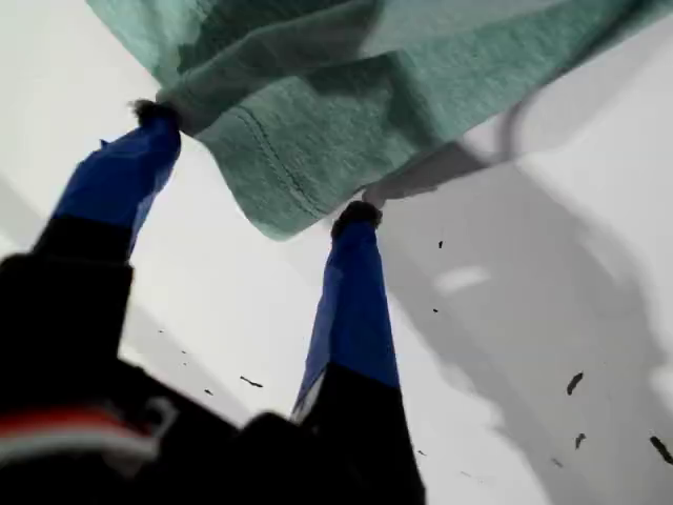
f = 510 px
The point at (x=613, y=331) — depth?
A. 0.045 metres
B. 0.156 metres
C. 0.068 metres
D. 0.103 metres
B
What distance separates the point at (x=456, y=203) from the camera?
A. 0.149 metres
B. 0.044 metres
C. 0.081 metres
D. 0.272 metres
A
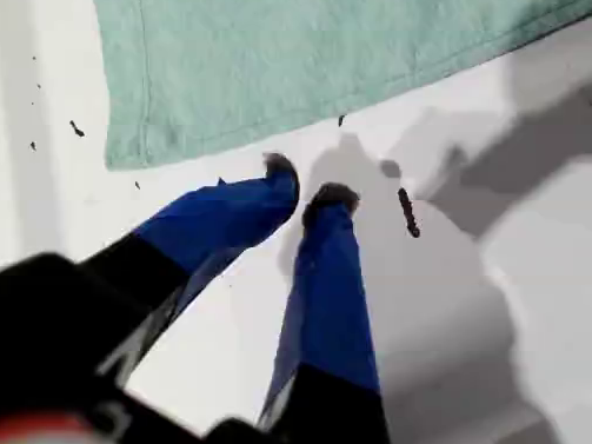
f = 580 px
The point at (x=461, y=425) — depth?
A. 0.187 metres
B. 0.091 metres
A
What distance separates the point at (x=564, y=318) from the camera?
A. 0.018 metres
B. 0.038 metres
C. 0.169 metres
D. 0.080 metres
C
